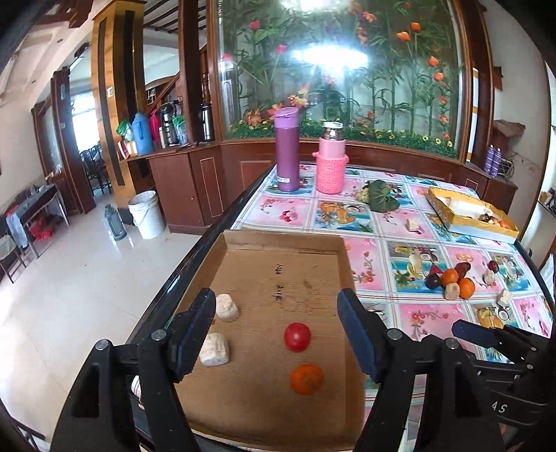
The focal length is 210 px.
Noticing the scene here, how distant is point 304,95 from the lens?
1.16m

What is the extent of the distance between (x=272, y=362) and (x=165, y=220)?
198.3 cm

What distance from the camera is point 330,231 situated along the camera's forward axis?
412mm

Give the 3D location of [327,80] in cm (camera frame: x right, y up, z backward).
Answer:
(32.9, 99.4, -109.2)

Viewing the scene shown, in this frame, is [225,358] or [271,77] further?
[271,77]

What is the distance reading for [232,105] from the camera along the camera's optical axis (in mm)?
1313

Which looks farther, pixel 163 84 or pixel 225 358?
pixel 163 84

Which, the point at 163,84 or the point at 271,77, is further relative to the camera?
the point at 163,84

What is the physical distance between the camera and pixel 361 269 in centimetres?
32.5

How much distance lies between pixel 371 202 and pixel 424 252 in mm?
179

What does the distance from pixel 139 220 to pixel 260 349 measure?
1.87 meters

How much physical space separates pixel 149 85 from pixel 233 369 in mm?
5699

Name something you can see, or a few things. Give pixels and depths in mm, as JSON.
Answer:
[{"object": "tomato", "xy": [297, 336], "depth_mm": 211}, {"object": "orange", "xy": [307, 378], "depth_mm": 171}, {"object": "cardboard tray", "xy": [278, 243], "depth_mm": 366}]

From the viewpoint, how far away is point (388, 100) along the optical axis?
1.08m

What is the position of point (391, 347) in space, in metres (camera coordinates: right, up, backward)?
(0.042, -0.042, -0.062)

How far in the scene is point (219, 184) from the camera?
158.0 centimetres

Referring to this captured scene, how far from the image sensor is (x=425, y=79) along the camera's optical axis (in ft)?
2.94

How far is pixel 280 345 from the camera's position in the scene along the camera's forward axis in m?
0.23
